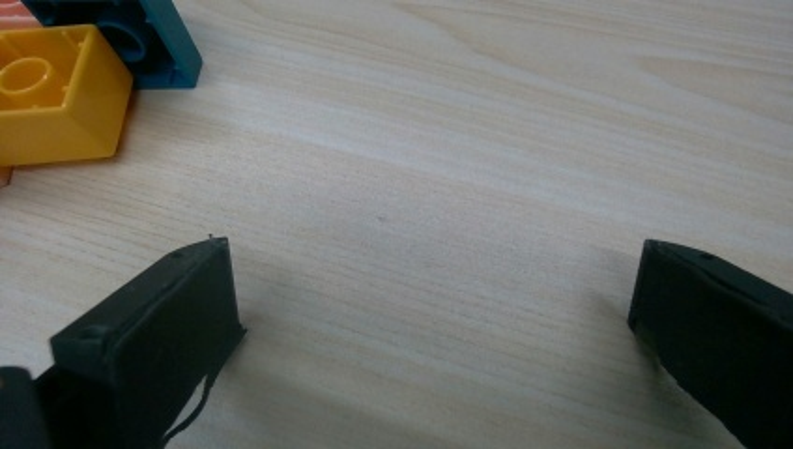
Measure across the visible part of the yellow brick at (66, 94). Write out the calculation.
Real size ≈ 3.6 cm
Opposite edges: (66, 27), (66, 161)
Size in the image = 161 - 27 = 134 px
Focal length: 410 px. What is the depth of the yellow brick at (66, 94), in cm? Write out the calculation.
Distance from the camera = focal length × real size / size in the image = 410 × 3.6 / 134 = 11.0 cm
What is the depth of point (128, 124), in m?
0.12
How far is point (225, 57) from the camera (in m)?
0.14
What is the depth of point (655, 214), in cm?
11.0
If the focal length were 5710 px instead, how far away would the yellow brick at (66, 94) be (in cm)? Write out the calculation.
Distance from the camera = focal length × real size / size in the image = 5710 × 3.6 / 134 = 153.4 cm
